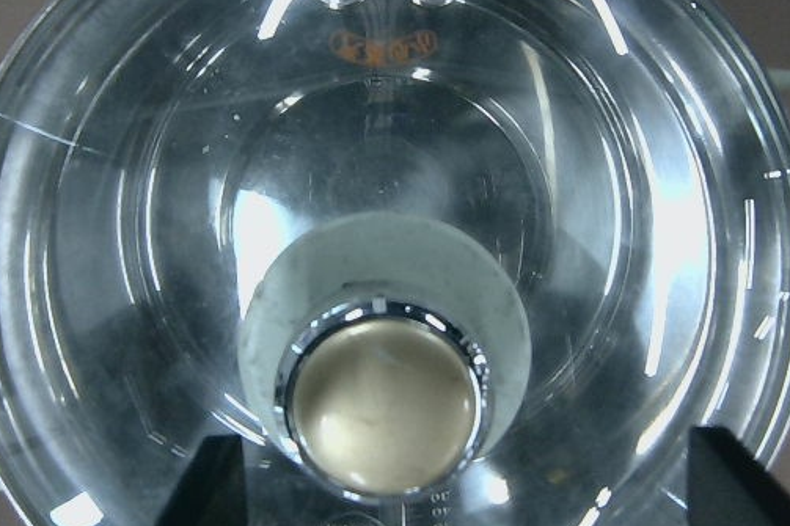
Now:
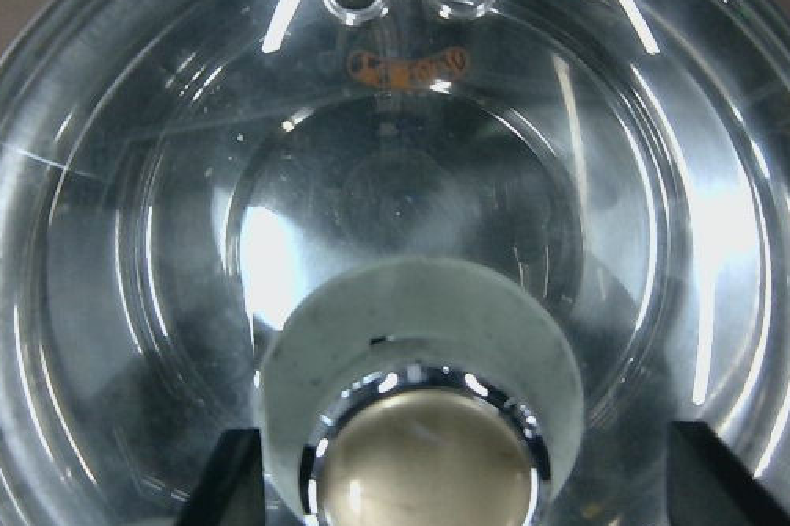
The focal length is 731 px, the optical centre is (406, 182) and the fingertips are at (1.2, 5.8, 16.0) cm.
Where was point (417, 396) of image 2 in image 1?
[380, 325]
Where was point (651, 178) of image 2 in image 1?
[616, 165]
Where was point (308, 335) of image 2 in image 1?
[288, 278]
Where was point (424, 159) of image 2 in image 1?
[407, 144]
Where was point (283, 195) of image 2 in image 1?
[275, 172]
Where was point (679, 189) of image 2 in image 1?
[642, 176]
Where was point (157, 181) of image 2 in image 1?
[158, 155]
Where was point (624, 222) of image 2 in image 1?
[591, 206]
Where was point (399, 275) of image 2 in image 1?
[370, 227]
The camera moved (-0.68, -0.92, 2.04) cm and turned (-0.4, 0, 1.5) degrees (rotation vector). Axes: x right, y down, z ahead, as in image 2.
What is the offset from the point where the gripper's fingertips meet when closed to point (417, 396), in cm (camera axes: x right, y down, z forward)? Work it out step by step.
Match in image 1: (380, 325)
Lens distortion: small
Corrected for the turn = (380, 325) rotated by (0.4, 0, -1.5) degrees = (384, 320)
Shift in y = 320 - 396 = -76 px
Pixels from centre = 320 - 182 = 138 px
Depth = (focal length * move down - pixels from centre * move ahead) / shift = (731 * (-0.92) - 138 * 2.04) / (-76) = (-672.52 - 281.52) / (-76) = -954.04 / (-76) = 12.6 cm
Right of the camera = (x - centre x) * depth / focal length = (417 - 406) * 12.6 / 731 = 0.2 cm
Down from the camera = (y - centre y) * depth / focal length = (396 - 182) * 12.6 / 731 = 3.7 cm
From the fingertips = (right, down, depth) - fingertips = (0.2, 3.7, 12.6) - (1.2, 5.8, 16.0) = (-1.0, -2.1, -3.4) cm
Between the fingers? no
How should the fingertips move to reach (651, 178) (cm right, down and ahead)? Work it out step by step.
Match in image 1: (616, 165)
Lens distortion: small
Corrected for the turn = (616, 165) rotated by (0.4, 0, -1.5) degrees = (615, 154)
Shift in x = 615 - 651 = -36 px
Pixels from centre = 615 - 406 = 209 px
Depth = (focal length * move right - pixels from centre * move ahead) / shift = (731 * (-0.68) - 209 * 2.04) / (-36) = (-497.08 - 426.36) / (-36) = -923.44 / (-36) = 25.7 cm
Right of the camera = (x - centre x) * depth / focal length = (651 - 406) * 25.7 / 731 = 8.6 cm
Down from the camera = (y - centre y) * depth / focal length = (178 - 182) * 25.7 / 731 = -0.1 cm
From the fingertips = (right, down, depth) - fingertips = (8.6, -0.1, 25.7) - (1.2, 5.8, 16.0) = (7.4, -5.9, 9.7) cm
Between the fingers? no
